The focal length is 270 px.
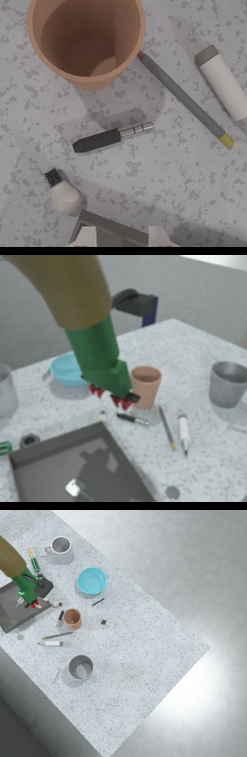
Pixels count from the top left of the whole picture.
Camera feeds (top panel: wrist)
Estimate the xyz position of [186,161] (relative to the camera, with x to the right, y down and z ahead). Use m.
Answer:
(0.055, 0.033, 0.238)

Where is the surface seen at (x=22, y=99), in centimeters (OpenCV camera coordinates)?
(-8.6, -2.0, 22.9)

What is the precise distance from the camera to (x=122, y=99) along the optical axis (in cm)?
23.7

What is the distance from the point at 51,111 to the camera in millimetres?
230

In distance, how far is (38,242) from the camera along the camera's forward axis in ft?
0.727

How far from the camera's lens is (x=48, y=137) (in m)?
0.229

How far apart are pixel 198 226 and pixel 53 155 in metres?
0.141

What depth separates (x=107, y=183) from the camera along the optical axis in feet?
0.755

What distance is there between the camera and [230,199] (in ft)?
0.783

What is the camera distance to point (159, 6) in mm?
245

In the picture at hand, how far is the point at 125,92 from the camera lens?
0.237 m

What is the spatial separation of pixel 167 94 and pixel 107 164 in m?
0.081

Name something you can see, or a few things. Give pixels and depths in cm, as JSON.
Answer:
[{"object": "bulb", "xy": [62, 193], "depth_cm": 20.7}, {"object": "marker", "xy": [229, 91], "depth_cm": 22.7}, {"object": "cup", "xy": [86, 24], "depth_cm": 21.4}, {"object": "plug", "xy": [108, 138], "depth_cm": 22.1}, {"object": "pen", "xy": [185, 99], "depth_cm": 23.3}]
